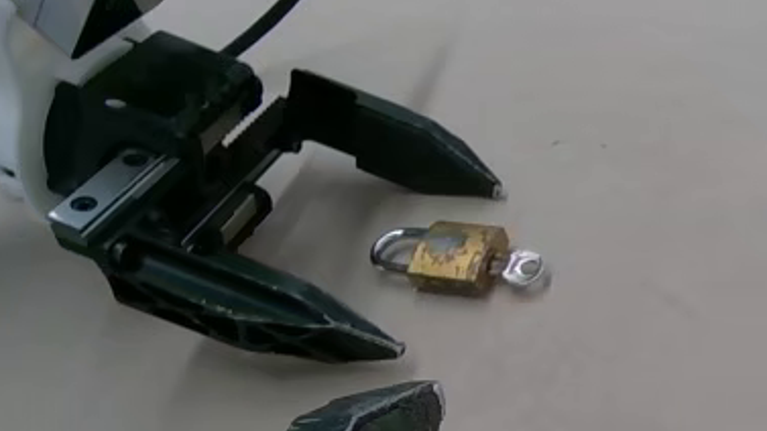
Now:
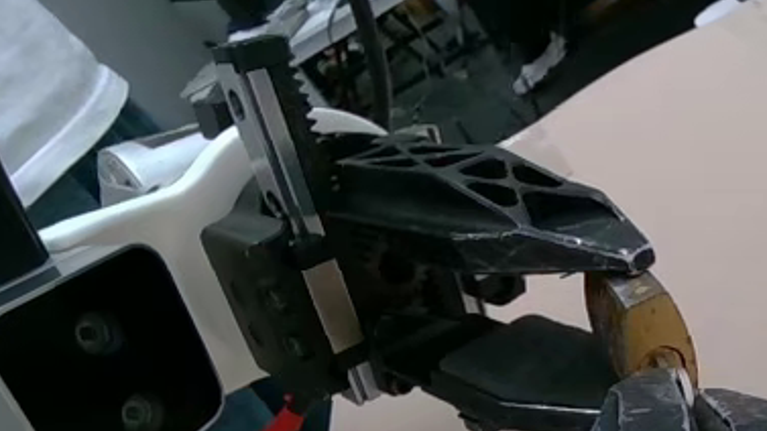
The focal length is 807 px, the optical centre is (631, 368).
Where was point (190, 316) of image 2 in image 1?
out of view
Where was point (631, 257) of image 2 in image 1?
moved
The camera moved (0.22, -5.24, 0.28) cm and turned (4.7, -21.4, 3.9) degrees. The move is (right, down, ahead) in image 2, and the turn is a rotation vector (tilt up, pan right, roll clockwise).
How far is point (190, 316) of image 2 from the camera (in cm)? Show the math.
Match in image 1: out of view, so can't triangulate
Depth: about 16.3 cm
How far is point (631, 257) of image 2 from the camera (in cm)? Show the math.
Match in image 1: it moved, so can't triangulate
Depth: about 12.1 cm
